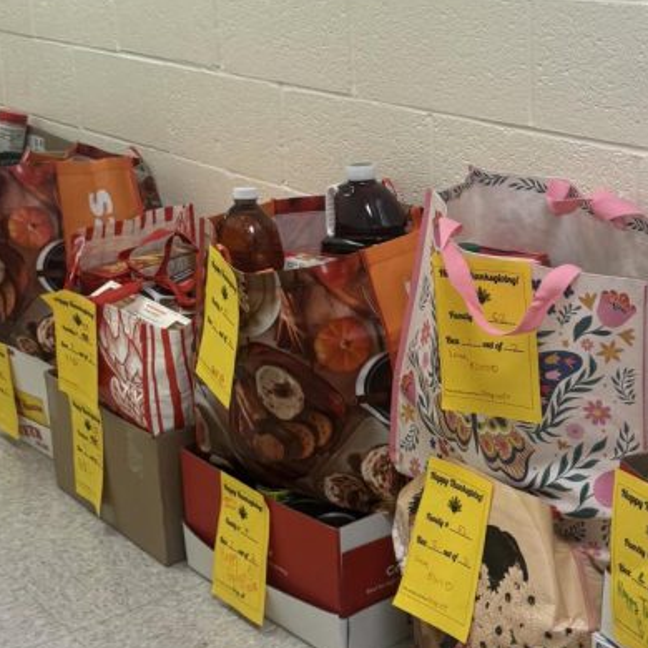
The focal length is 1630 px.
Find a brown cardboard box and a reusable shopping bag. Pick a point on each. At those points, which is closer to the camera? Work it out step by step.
Brown cardboard box: at (132, 479), depth ~ 233.5 cm
Reusable shopping bag: at (519, 637), depth ~ 174.3 cm
Depths: 174.3 < 233.5
Closer to the camera: reusable shopping bag
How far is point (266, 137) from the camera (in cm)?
258.9
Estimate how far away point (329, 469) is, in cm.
205.6
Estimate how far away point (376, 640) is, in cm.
206.0
